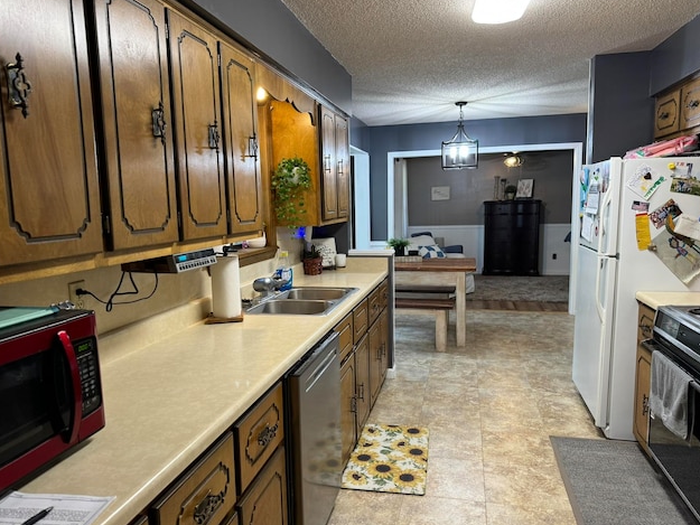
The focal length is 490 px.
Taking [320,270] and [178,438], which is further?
[320,270]

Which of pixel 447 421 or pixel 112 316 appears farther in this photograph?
pixel 447 421

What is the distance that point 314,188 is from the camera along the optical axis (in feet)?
10.5

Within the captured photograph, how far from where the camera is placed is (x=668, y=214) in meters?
2.58

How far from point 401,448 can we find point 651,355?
1.39 meters

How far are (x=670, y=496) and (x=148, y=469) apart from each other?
94.2 inches

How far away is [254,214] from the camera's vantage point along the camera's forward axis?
7.32 ft

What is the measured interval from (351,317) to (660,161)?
184cm

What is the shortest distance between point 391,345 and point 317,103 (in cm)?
196

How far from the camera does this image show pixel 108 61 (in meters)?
1.28

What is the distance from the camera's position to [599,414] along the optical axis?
9.42ft

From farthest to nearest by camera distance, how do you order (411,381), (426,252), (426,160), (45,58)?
1. (426,160)
2. (426,252)
3. (411,381)
4. (45,58)

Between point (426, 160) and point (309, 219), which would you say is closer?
point (309, 219)

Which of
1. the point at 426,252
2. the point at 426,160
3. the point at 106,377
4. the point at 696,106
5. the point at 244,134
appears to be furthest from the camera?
the point at 426,160

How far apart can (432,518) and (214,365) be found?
4.09 feet

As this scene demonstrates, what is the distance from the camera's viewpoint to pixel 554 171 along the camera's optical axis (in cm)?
903

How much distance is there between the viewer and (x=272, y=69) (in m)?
2.50

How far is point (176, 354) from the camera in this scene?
178 centimetres

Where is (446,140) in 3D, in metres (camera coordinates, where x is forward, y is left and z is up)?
(6.35, -1.25, 1.59)

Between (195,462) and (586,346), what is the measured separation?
2.79 metres

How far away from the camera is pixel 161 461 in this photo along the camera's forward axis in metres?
1.03

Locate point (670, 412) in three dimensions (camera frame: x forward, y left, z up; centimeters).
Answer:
(211, -139, -65)

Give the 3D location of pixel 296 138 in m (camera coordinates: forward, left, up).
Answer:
(3.18, 0.35, 0.81)
